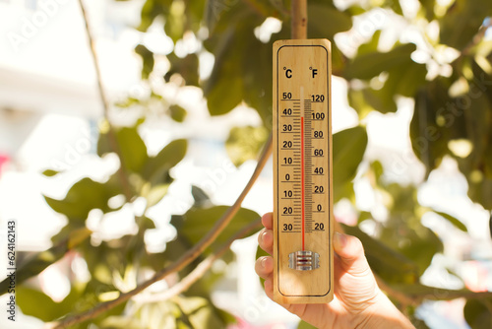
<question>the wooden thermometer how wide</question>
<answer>About 0.044 meters across.</answer>
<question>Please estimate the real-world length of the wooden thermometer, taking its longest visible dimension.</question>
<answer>Around 0.200 meters long.</answer>
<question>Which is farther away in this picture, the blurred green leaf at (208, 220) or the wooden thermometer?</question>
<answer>I think the blurred green leaf.</answer>
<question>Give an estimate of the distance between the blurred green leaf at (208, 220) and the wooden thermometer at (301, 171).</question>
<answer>roughly 0.233 meters</answer>
